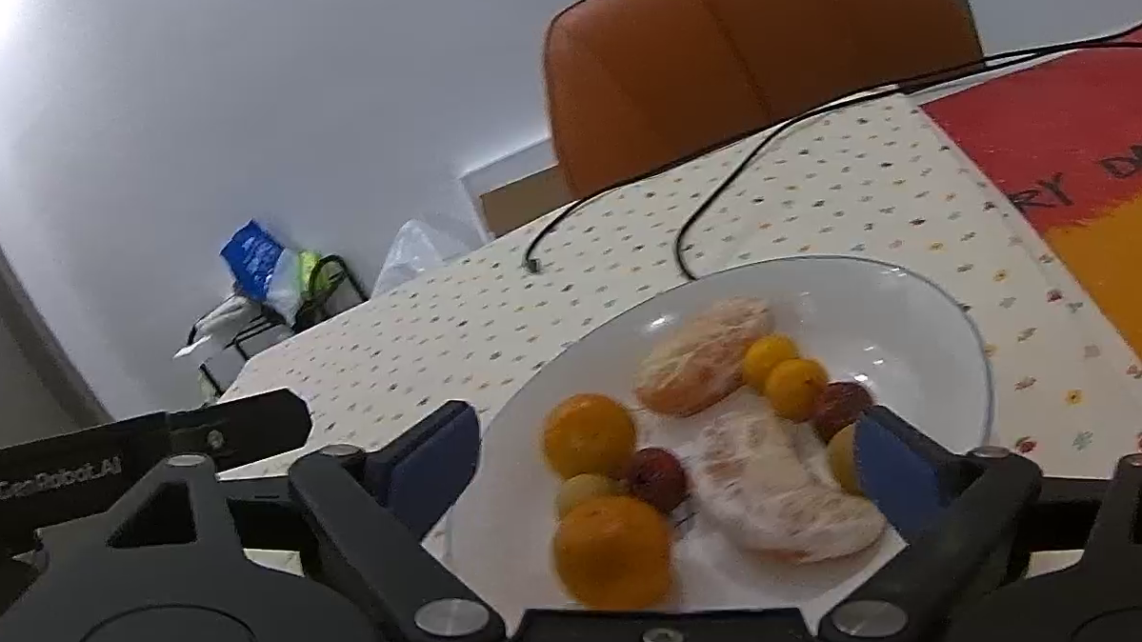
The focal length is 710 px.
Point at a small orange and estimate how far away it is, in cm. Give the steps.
Position in the image: (793, 386)
Edge pixels: (780, 415), (808, 359)
Span in the image = sqrt((808 - 780)**2 + (415 - 359)**2) = 63 px
True span ~ 2.4 cm
Depth = focal length * true span / span in the image = 710 * 2.4 / 63 = 27.0 cm
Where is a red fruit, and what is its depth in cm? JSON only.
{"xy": [655, 476], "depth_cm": 24.9}
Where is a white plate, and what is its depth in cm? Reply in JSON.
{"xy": [878, 326], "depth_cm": 27.1}
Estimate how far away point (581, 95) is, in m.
0.667
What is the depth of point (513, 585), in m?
0.228
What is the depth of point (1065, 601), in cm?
5.3
